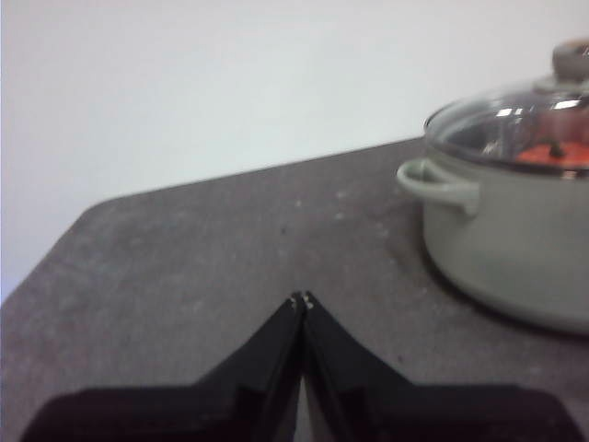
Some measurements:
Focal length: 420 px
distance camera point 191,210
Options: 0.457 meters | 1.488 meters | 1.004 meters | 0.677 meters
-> 0.677 meters
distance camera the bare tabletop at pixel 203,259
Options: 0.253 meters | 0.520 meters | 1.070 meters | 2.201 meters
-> 0.520 meters
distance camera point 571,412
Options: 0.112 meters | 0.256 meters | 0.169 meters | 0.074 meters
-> 0.256 meters
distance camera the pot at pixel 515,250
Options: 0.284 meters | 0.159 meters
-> 0.284 meters
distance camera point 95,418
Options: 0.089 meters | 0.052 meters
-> 0.052 meters
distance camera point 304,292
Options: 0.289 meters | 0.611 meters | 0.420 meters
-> 0.420 meters
